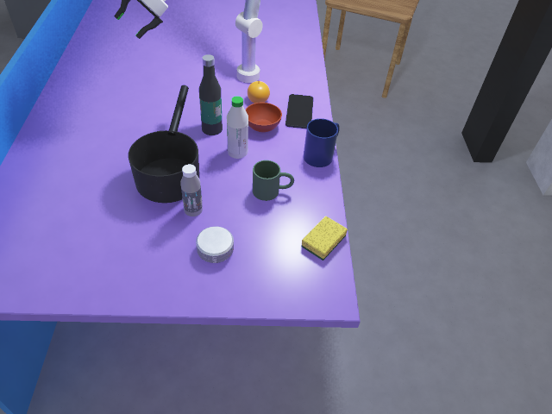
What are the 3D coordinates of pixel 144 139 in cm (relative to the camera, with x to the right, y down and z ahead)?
(-33.6, -17.3, 122.6)

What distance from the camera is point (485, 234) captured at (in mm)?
2030

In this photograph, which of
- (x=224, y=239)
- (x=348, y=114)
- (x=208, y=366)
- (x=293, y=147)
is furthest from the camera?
(x=348, y=114)

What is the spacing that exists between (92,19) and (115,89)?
47.6cm

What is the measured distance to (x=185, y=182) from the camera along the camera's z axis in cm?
109.7

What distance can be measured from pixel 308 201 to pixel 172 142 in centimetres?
38.8

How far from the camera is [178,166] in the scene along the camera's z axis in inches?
50.57

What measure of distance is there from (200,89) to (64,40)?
26.62 inches

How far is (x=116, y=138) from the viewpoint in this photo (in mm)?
1352

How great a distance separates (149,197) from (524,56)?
1599 millimetres

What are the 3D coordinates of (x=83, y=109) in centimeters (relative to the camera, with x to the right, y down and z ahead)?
(-57.4, -28.9, 143.0)

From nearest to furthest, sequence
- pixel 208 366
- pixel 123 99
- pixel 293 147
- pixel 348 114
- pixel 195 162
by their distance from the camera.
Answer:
pixel 195 162, pixel 293 147, pixel 123 99, pixel 208 366, pixel 348 114

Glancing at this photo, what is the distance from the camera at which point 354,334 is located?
1.685 m

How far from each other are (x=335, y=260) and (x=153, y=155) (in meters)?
0.559

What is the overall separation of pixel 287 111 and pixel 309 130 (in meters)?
0.190

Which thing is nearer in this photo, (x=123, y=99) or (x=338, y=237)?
(x=338, y=237)

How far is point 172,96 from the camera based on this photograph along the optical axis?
150.1cm

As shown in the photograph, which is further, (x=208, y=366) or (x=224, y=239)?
(x=208, y=366)

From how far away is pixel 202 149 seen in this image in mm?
1340

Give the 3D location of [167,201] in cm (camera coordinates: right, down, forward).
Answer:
(-26.9, -1.4, 119.5)

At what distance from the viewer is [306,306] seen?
3.352 ft

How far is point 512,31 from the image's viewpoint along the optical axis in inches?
79.16
